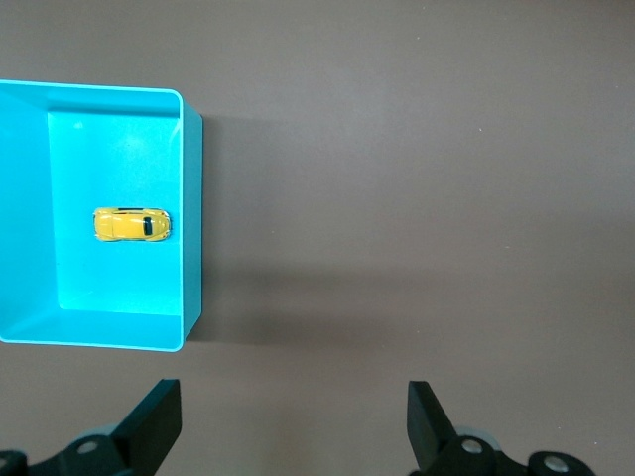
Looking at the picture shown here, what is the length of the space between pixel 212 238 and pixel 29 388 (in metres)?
0.391

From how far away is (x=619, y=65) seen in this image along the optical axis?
525mm

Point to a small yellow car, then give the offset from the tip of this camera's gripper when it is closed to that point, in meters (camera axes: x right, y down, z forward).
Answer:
[132,226], offset (-0.251, -0.084, 0.368)

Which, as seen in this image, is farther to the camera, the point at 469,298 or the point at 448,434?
the point at 469,298

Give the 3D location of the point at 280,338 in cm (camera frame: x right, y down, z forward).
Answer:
(-6.2, 14.9, 59.3)

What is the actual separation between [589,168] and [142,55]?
653 millimetres

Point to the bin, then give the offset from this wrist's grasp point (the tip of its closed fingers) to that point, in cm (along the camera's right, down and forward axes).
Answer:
[190,218], offset (-16.0, -9.3, 34.0)

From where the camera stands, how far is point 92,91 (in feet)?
1.491

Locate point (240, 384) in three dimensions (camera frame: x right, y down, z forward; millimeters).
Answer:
(-126, 224, 605)

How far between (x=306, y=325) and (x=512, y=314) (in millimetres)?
315

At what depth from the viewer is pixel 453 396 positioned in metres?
0.605

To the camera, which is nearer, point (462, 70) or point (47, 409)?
point (462, 70)

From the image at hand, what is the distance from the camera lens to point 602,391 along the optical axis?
0.600m

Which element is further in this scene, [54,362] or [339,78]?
[54,362]

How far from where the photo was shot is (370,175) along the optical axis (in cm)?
55.2

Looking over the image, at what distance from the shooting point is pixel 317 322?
0.588 meters

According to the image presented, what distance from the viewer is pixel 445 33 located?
521 mm

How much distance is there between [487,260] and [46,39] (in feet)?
2.298

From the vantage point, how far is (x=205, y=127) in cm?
54.4
